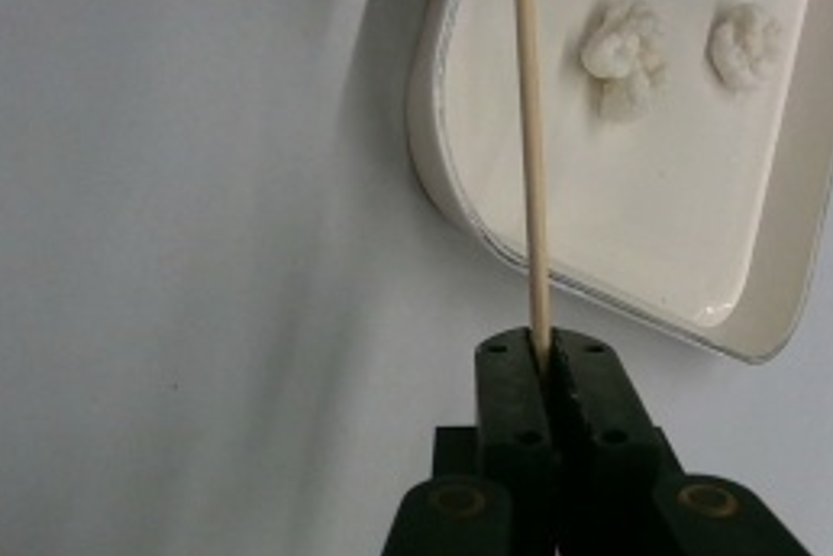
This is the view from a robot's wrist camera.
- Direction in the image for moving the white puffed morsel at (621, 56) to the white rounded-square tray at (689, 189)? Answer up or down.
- down
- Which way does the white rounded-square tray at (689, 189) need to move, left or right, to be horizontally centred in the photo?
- left
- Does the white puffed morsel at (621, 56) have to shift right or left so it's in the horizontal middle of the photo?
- left
